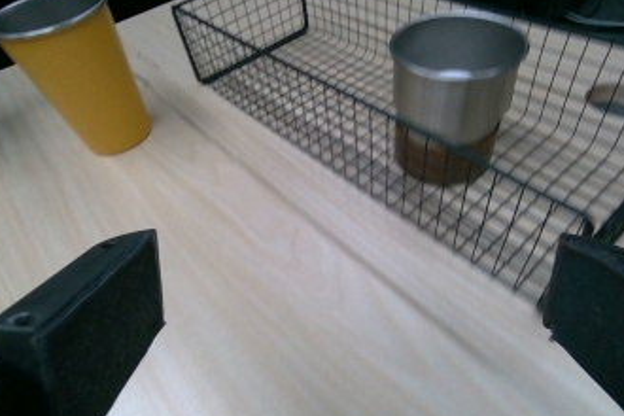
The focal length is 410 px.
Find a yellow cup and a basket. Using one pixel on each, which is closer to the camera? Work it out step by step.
Yellow cup: at (53, 33), depth ≈ 26.6 cm
Basket: at (606, 120), depth ≈ 31.0 cm
Compare the depths: 26.6 < 31.0
Answer: yellow cup
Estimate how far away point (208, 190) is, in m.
0.313
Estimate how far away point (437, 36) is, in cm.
27.3
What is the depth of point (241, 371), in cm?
21.6
